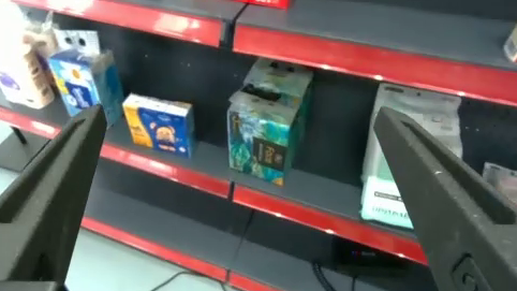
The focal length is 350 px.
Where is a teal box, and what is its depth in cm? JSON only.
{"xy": [84, 72], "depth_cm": 80.6}
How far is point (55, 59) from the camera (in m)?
0.82
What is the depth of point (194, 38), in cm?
55.5
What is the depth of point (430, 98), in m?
0.77
